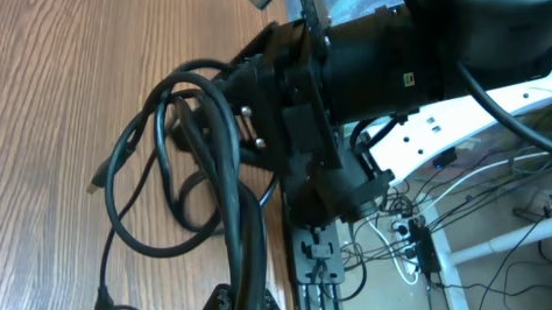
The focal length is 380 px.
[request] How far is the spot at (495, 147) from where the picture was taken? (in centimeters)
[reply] 166 centimeters
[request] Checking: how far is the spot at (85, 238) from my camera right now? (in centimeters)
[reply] 41 centimeters
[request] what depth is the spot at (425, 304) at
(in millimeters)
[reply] 1583 millimeters
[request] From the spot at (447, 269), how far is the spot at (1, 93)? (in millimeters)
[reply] 1788 millimeters
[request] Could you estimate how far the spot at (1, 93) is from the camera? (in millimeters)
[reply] 446 millimeters
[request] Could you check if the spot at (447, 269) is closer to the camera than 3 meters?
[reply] Yes
